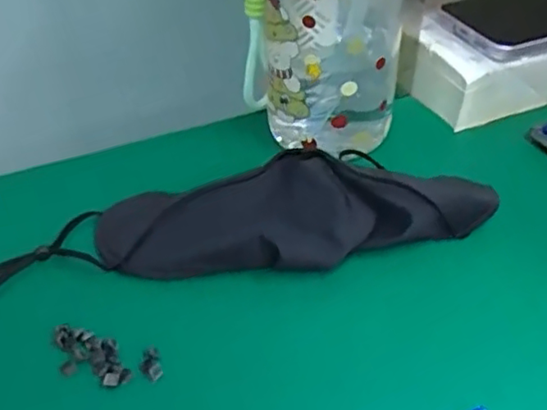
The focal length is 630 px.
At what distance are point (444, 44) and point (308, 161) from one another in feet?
0.506

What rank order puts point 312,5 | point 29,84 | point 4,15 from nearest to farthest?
point 312,5 → point 4,15 → point 29,84

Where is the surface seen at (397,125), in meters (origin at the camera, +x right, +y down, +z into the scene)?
(0.082, -0.053, 0.419)

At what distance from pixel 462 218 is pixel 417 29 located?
0.158m

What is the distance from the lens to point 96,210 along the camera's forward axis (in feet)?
1.197

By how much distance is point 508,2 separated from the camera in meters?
0.486

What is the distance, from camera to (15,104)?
1.936ft

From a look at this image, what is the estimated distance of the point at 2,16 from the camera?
439 millimetres

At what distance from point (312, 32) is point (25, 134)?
38.7cm

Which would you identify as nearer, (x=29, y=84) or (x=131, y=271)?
(x=131, y=271)

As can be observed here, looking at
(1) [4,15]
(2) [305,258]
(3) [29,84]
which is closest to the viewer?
(2) [305,258]

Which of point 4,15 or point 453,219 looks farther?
point 4,15

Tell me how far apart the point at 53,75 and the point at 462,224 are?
1.276 ft

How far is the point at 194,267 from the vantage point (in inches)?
13.04

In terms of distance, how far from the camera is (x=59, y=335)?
299 millimetres

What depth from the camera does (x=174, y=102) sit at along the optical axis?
69.9cm

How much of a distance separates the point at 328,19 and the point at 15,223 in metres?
0.216

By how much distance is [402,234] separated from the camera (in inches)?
13.14

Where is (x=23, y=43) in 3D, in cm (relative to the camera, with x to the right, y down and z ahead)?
(-19.7, -12.7, 49.1)

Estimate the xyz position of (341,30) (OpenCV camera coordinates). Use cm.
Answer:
(4.2, -10.6, 38.4)

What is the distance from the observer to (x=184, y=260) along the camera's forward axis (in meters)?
0.330

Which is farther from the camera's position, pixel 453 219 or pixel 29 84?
pixel 29 84

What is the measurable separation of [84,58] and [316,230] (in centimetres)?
31.9
